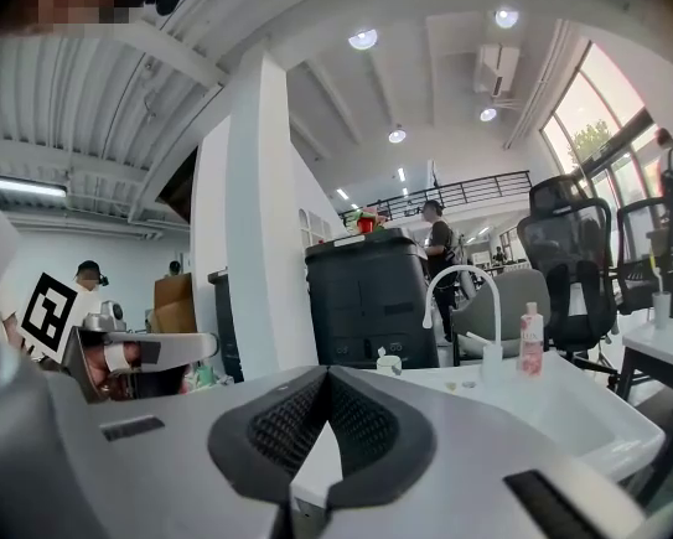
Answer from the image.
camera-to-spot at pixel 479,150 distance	4.43 metres.
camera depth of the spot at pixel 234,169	0.69 metres.
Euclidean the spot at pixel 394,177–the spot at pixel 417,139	1.45 metres.
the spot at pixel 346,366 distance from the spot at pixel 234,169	0.99 metres.
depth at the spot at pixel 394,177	5.93 metres.
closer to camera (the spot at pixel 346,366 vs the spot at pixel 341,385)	The spot at pixel 341,385.
